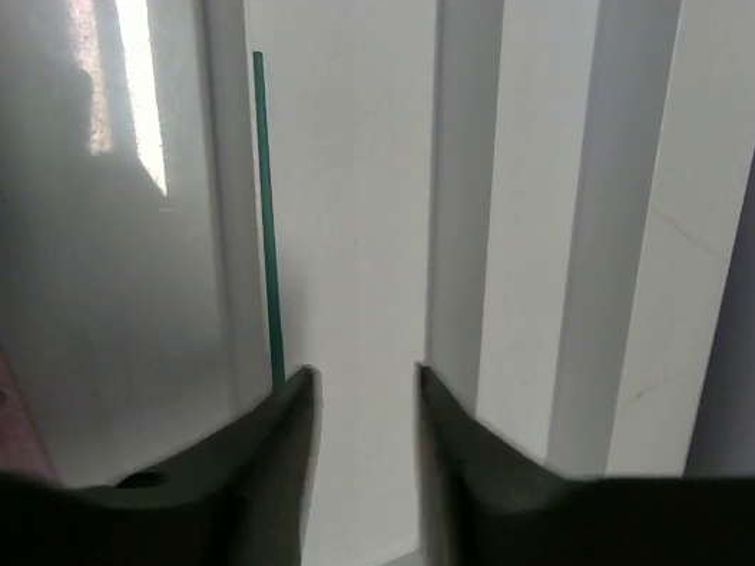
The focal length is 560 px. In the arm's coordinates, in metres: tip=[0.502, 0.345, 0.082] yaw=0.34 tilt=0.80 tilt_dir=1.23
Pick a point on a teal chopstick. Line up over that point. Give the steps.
Teal chopstick: at (267, 219)
Going straight down, the gripper lands at: (286, 322)
Error right in the picture ≈ -0.007 m
Error up in the picture ≈ 0.037 m
Picture right, in the arm's axes = (cos(yaw), sin(yaw)) = (cos(0.34), sin(0.34)) = (0.943, 0.333)
Picture up, in the arm's axes = (-sin(yaw), cos(yaw)) = (-0.333, 0.943)
Move = error right × picture right + error up × picture up = -0.007 × (0.943, 0.333) + 0.037 × (-0.333, 0.943) = (-0.019, 0.033) m
New position = tip + move = (0.502, 0.345) + (-0.019, 0.033) = (0.483, 0.378) m
Length of the move = √((-0.019)² + 0.033²) = 0.038 m
Lined up before moving (within 0.02 m)? 0.038 ≥ 0.02, so no
